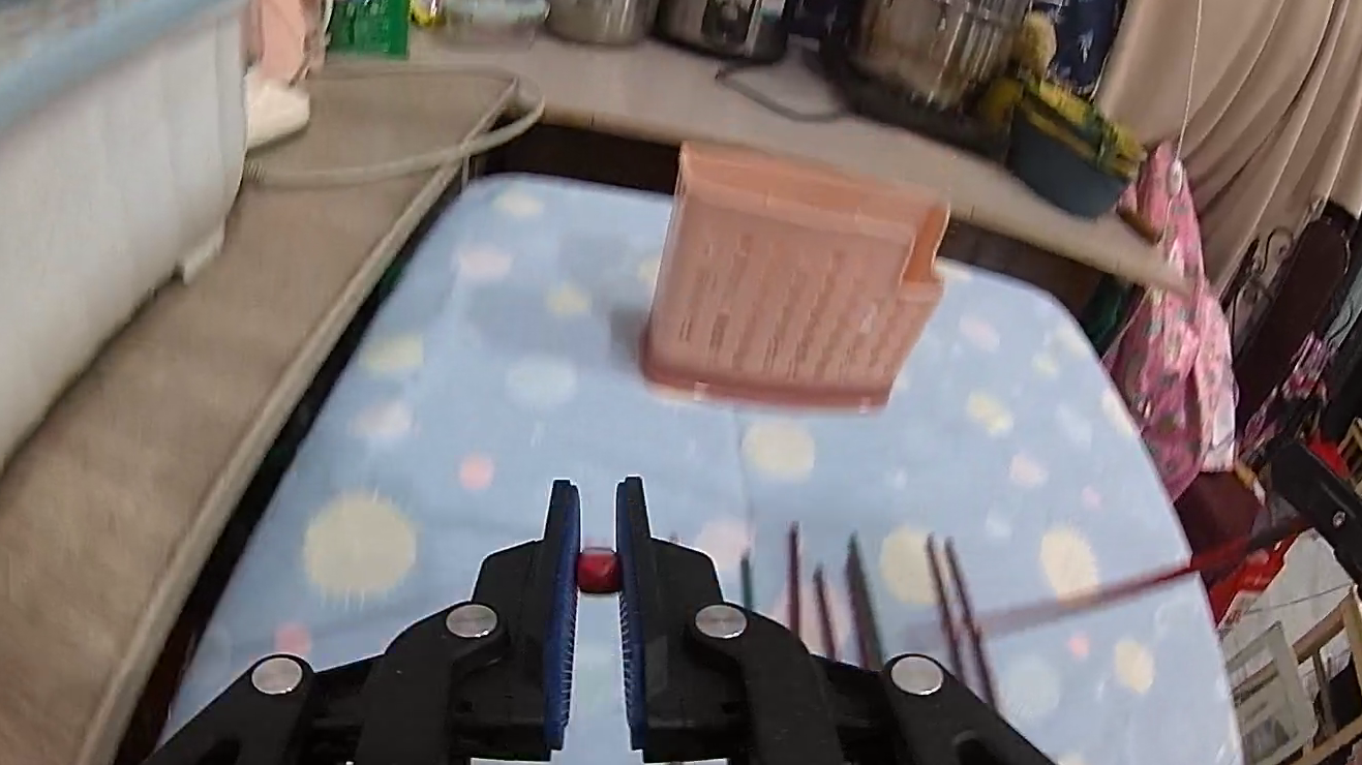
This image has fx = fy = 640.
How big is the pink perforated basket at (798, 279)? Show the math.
Real size ≈ 15.9 cm
Edge pixels: (775, 403), (821, 166)
Apparent size = √((821 - 775)² + (403 - 166)²) = 241 px
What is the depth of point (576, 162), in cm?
72.9
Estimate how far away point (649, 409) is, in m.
0.402
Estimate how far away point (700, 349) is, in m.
0.398
